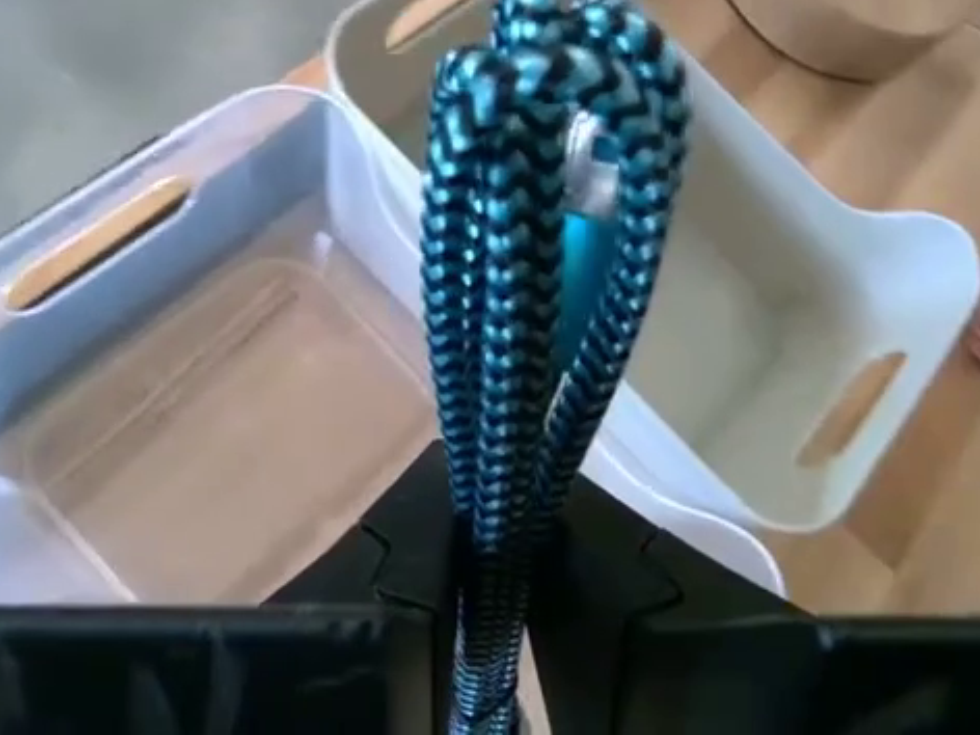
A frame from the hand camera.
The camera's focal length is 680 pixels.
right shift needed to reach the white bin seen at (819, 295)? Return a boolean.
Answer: true
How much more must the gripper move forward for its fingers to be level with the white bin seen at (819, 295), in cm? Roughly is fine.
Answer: The white bin seen at (819, 295): 17 centimeters.
